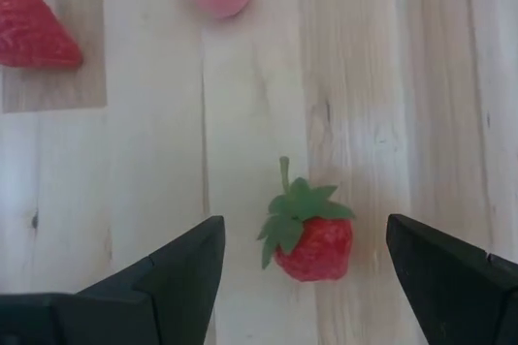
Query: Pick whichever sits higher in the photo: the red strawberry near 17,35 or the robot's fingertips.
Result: the red strawberry near 17,35
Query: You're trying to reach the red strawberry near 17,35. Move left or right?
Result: left
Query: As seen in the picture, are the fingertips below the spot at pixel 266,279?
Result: no
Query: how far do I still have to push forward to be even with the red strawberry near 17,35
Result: about 3 cm
